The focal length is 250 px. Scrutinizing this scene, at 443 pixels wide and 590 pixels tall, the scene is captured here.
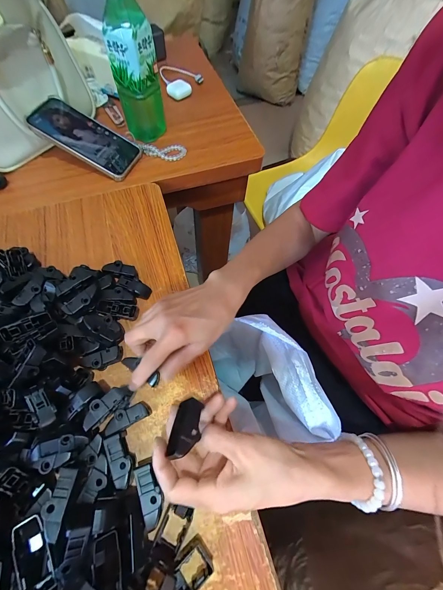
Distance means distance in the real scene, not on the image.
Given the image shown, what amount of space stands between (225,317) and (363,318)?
0.462 ft

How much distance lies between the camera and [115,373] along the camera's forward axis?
0.914ft

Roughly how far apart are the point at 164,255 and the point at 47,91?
0.35 m

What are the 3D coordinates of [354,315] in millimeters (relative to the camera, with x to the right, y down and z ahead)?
(138, 23, 276)

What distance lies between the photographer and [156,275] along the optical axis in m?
0.34

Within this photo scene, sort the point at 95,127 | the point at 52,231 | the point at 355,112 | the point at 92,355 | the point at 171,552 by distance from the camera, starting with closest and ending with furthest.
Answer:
the point at 171,552 → the point at 92,355 → the point at 52,231 → the point at 95,127 → the point at 355,112

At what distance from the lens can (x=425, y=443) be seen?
0.859 ft

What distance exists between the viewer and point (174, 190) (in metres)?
0.45

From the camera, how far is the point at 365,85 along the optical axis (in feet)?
2.23

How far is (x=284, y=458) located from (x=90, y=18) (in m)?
0.71

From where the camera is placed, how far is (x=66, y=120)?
1.309 ft

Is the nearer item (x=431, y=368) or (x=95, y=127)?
(x=431, y=368)

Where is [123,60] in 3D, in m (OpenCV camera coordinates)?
(-0.142, -0.333, 0.350)

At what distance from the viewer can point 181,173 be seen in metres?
0.43

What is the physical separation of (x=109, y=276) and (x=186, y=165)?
0.25 meters

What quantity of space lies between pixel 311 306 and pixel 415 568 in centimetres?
29.9

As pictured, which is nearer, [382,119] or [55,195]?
[382,119]

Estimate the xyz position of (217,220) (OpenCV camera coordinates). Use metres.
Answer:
(-0.014, -0.176, 0.605)

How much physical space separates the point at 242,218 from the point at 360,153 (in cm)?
56.8

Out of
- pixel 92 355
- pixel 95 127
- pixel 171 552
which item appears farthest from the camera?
pixel 95 127

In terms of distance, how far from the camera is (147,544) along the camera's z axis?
0.675 feet

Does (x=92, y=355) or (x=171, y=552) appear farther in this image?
(x=92, y=355)

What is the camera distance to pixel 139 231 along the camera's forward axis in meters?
0.37
